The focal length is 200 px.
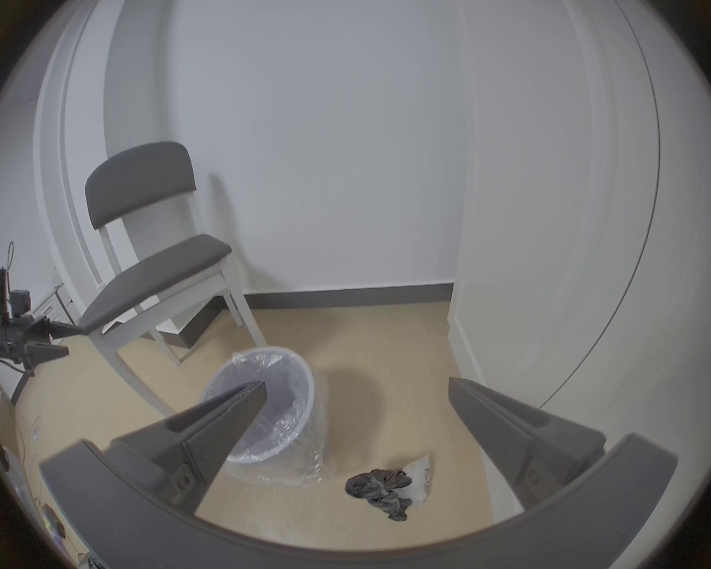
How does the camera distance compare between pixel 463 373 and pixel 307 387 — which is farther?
pixel 463 373

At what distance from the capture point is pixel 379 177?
0.59 m

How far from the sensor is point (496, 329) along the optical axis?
0.32m

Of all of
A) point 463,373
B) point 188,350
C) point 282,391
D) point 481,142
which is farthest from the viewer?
point 188,350

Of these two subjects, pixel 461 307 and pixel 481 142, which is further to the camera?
pixel 461 307

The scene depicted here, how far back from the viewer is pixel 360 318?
802mm

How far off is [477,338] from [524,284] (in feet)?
0.66

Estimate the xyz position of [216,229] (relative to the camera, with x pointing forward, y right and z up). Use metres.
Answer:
(0.716, -0.587, 0.233)

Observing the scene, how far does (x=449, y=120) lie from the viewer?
18.41 inches

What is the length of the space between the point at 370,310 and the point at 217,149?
879mm

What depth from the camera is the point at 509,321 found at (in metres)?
0.28

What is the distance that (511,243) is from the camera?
0.26 meters

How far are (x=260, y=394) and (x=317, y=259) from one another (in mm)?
704

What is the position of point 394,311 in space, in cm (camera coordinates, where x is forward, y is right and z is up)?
(80.9, 16.0, -11.3)

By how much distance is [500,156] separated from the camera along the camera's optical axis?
250 millimetres

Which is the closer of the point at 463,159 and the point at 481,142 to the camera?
the point at 481,142

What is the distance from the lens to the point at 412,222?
662 mm

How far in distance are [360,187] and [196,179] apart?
0.66 m

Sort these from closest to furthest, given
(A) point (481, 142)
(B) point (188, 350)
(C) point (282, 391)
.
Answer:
(A) point (481, 142), (C) point (282, 391), (B) point (188, 350)

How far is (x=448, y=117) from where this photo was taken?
463mm

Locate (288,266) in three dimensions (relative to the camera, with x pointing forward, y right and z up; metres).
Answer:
(0.789, -0.274, 0.073)

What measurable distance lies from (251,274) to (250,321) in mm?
419

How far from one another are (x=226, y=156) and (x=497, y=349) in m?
0.97
